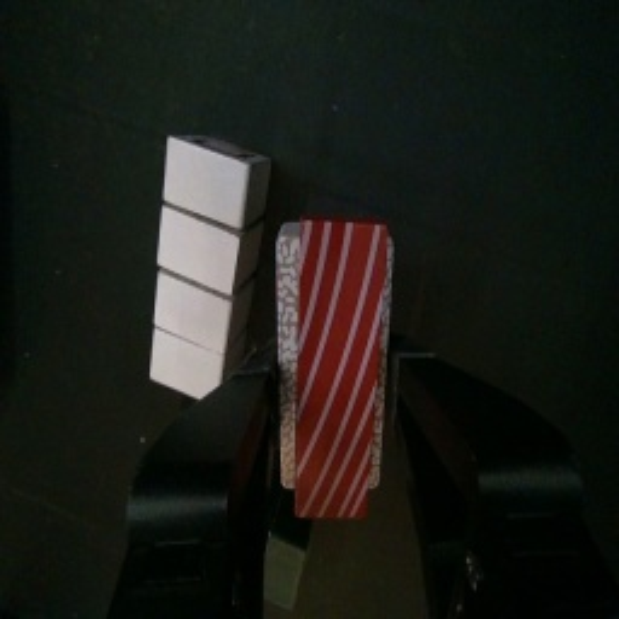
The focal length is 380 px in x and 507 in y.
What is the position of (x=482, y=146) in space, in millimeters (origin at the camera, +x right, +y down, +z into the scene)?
(74, -52, 163)

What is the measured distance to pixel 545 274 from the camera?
0.561ft

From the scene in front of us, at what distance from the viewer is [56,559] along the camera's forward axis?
0.927ft

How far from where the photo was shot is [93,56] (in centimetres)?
18.7

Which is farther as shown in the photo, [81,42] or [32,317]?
[32,317]

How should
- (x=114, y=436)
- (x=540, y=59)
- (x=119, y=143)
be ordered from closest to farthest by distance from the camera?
(x=540, y=59)
(x=119, y=143)
(x=114, y=436)

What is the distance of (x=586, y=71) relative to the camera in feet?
0.496

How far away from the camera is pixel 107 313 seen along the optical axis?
0.723ft

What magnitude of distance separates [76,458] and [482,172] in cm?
27.7

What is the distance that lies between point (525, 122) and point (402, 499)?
0.155 meters

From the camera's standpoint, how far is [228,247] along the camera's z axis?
0.160 metres

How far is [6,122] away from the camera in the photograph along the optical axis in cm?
20.4

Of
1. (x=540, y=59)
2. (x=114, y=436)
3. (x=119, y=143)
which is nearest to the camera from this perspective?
(x=540, y=59)

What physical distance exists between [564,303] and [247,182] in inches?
5.81

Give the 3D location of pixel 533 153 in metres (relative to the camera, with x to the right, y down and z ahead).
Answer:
(0.095, -0.049, 0.161)

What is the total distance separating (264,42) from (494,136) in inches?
4.16

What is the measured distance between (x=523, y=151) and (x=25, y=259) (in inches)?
10.62

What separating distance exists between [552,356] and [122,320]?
0.750ft

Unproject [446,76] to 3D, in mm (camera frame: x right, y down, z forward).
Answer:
(57, -73, 160)

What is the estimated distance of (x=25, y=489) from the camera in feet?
0.888

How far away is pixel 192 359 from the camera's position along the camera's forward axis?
17.5 cm

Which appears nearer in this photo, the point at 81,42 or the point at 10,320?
the point at 81,42
